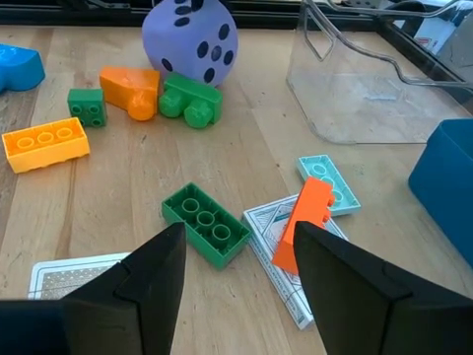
depth from camera for the orange brick at (129, 84)
Use m. Digits only.
Answer:
0.324
is the dark green brick at (85, 100) thinner than 0.08m across
Yes or no?
Answer:
Yes.
